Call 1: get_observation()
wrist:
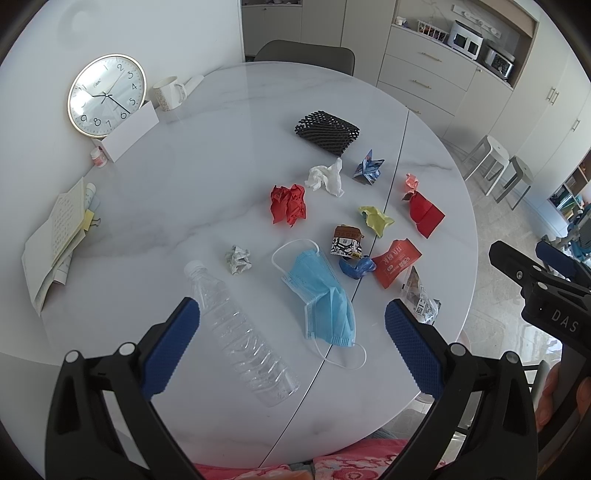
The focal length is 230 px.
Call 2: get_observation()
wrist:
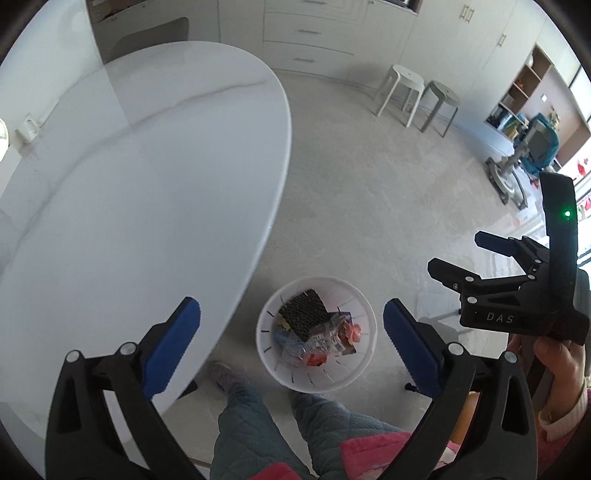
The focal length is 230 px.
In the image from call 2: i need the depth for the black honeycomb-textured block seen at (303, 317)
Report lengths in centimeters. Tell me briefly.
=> Roughly 52.9 centimeters.
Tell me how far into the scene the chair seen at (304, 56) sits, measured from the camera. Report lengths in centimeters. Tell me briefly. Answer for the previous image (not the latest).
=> Its depth is about 73.6 centimeters.
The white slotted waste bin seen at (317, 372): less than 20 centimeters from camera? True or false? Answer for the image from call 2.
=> False
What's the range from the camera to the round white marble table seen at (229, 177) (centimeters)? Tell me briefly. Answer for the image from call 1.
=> It's roughly 43.0 centimeters from the lens.
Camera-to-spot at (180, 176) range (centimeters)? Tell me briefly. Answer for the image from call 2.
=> Its depth is about 27.7 centimeters.
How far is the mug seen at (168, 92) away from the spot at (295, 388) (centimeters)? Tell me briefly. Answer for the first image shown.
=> Roughly 79.8 centimeters.
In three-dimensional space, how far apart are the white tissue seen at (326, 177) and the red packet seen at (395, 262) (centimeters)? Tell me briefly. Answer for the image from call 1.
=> Around 19.6 centimeters.
